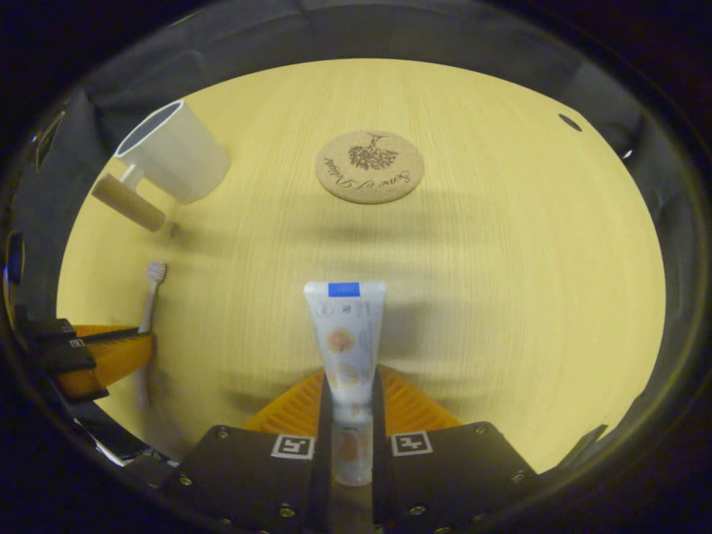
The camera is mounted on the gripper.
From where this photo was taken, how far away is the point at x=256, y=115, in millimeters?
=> 231
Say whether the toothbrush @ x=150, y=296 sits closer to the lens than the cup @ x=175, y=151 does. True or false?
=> false
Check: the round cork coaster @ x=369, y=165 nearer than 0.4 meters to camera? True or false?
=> true
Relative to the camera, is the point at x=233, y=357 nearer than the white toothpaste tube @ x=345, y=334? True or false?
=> false
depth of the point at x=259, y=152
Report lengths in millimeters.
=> 206
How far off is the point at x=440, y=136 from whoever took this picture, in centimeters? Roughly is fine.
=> 20
